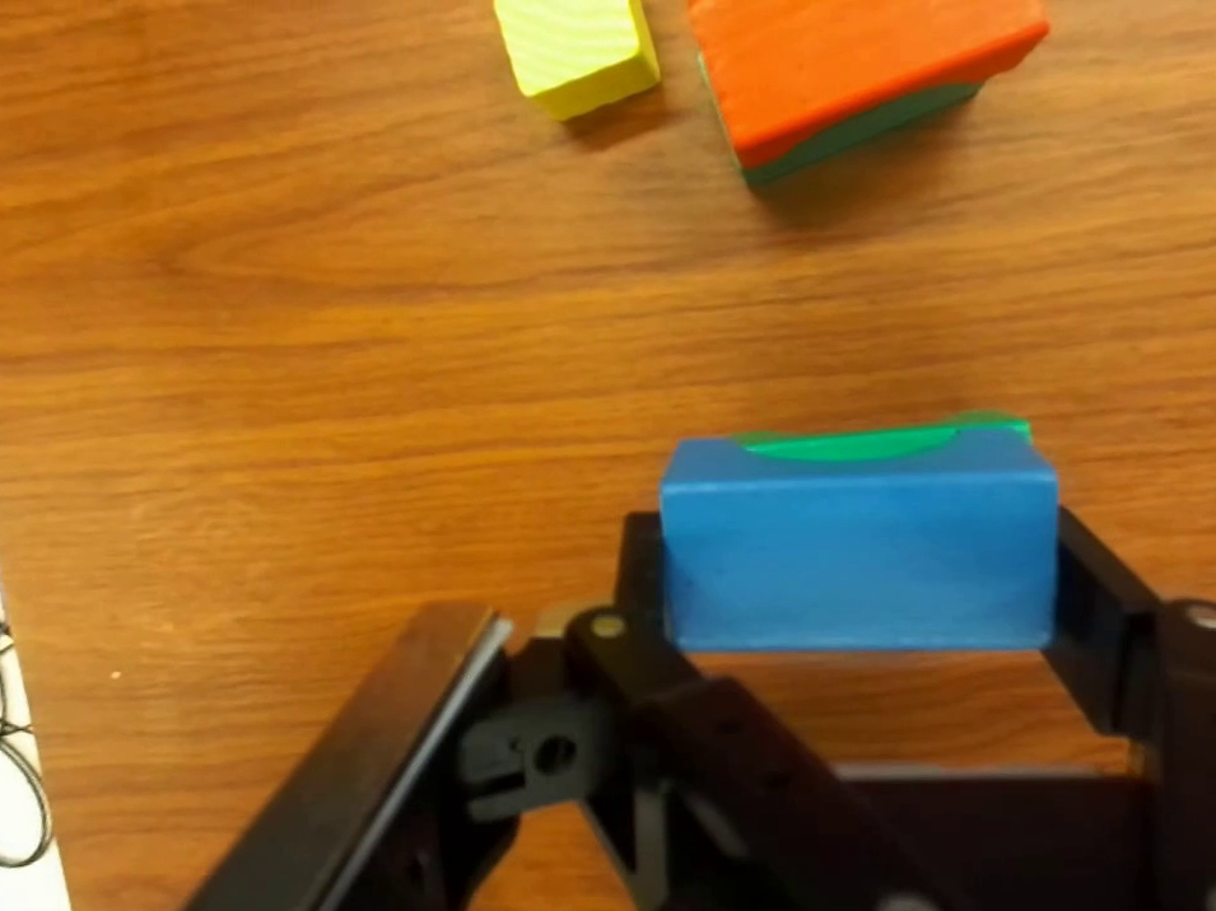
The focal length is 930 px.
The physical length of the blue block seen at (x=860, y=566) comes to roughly 6.2 cm.
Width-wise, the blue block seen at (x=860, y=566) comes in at 3.9 cm.
